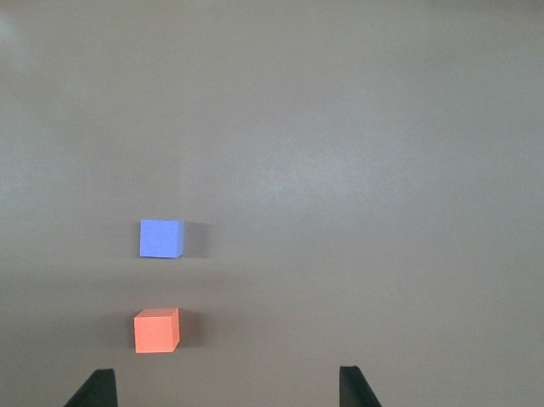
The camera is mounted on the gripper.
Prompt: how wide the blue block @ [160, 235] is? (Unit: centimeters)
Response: 7

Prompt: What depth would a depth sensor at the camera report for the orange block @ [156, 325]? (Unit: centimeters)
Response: 62

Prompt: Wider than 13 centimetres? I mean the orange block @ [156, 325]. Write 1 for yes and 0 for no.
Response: 0

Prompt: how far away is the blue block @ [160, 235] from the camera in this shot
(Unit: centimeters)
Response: 62

